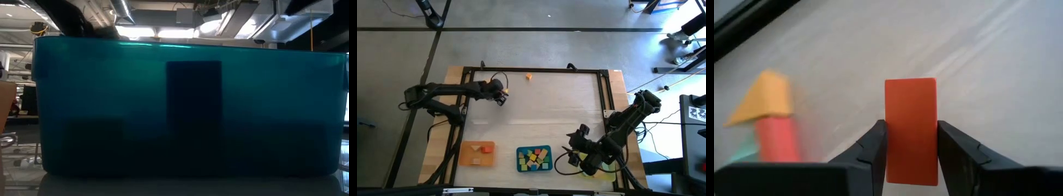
Where along the depth axis is the surface at (826, 97), counting from the camera? Reply in plain English.
Answer: Seen from the camera, the surface at (826, 97) lies at a depth of 17.9cm.
Which one is deeper in the image, the red-orange oblong block seen at (911, 103) or the surface at (724, 77)? Reply in plain English.
Answer: Of the two, the surface at (724, 77) and the red-orange oblong block seen at (911, 103), the farther is the surface at (724, 77).
Compare the depth of the surface at (769, 141) and the surface at (847, 107). Which is farther? Reply in plain English.
Answer: Comparing the surface at (769, 141) with the surface at (847, 107), the object at greater depth is the surface at (847, 107).
Please report the distance between the lens and the surface at (958, 16). Reply in plain English.
Answer: Measured from the camera, the surface at (958, 16) is 17.4cm away.
I want to know how far the surface at (963, 55) is from the camera. Reply in plain English.
Answer: From the look of it, the surface at (963, 55) is 16.7cm from the camera.
Work out how far the surface at (769, 141) is from the red-orange oblong block seen at (911, 103). Reply in plain English.
Answer: A string stretched from the surface at (769, 141) to the red-orange oblong block seen at (911, 103) would measure 12.3cm.
Report the depth value at the surface at (1045, 86). Reply in plain English.
Answer: The range from the camera to the surface at (1045, 86) is 15.3cm.
